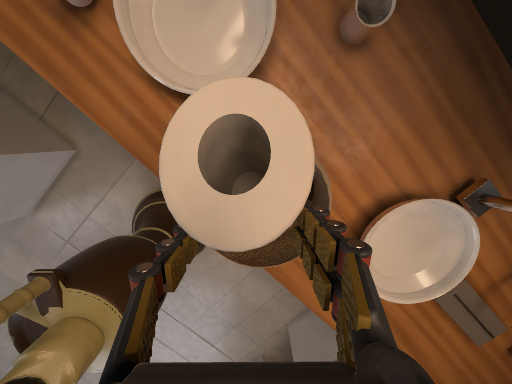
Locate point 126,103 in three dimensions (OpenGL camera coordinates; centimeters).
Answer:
(-29.9, 20.4, -45.4)

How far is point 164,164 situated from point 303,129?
7.8cm

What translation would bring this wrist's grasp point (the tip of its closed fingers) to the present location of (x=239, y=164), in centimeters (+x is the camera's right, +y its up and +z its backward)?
(-1.1, 5.8, -1.4)

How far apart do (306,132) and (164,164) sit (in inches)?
3.11

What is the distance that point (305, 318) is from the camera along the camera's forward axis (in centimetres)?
163.5

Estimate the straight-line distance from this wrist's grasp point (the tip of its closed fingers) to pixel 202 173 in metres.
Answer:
0.076

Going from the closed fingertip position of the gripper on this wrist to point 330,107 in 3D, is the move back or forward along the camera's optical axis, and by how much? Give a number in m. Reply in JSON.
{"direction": "forward", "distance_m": 0.291}

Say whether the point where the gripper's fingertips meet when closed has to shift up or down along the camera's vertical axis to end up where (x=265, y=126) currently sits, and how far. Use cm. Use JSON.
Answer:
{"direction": "up", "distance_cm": 6.9}

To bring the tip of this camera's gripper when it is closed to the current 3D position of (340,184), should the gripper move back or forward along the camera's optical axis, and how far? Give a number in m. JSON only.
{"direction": "forward", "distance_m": 0.339}

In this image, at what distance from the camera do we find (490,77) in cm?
44.1

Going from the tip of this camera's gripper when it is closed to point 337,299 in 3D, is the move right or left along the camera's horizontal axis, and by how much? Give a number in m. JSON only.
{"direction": "right", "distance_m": 0.047}

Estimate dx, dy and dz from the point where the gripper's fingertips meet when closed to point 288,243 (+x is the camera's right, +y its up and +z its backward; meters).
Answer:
(0.083, -0.093, -0.314)

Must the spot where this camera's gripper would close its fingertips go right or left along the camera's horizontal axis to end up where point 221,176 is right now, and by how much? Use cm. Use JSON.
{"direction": "left", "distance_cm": 2.4}

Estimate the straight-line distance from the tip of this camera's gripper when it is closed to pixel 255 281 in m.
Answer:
1.614

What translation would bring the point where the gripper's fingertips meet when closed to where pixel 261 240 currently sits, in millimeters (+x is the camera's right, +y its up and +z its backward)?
(7, 9, 72)

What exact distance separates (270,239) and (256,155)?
8.5 cm

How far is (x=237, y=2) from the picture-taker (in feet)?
1.295

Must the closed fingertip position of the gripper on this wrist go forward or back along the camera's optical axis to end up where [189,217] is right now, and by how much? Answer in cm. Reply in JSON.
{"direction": "back", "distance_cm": 6.6}

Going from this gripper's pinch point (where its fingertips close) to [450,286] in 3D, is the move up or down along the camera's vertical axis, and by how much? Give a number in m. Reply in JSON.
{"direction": "down", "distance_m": 0.216}

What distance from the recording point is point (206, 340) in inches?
70.16
